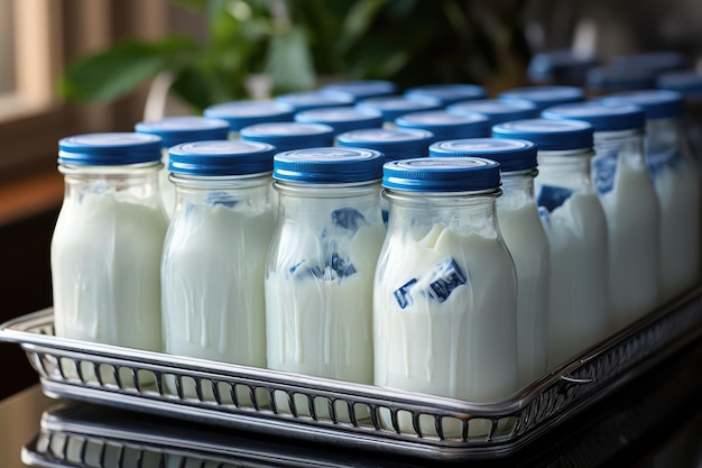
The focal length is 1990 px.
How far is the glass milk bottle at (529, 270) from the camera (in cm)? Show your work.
Opposite edges: (445, 140), (538, 379)
Physical size ≈ 11.7 cm
Size in the image = √((538 - 445)² + (379 - 140)²) = 256 px
Depth = focal length · physical size / size in the image = 1990 · 11.7 / 256 = 90.9 cm
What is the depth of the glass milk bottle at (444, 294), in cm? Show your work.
Opposite edges: (444, 156), (444, 397)
Physical size ≈ 10.4 cm
Size in the image = 397 - 156 = 241 px
Depth = focal length · physical size / size in the image = 1990 · 10.4 / 241 = 85.9 cm
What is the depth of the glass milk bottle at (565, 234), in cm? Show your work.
Opposite edges: (537, 118), (592, 346)
Physical size ≈ 11.2 cm
Size in the image = √((592 - 537)² + (346 - 118)²) = 235 px
Depth = focal length · physical size / size in the image = 1990 · 11.2 / 235 = 94.8 cm
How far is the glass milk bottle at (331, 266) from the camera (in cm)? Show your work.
Opposite edges: (333, 146), (315, 377)
Physical size ≈ 10.4 cm
Size in the image = √((333 - 315)² + (377 - 146)²) = 232 px
Depth = focal length · physical size / size in the image = 1990 · 10.4 / 232 = 89.2 cm
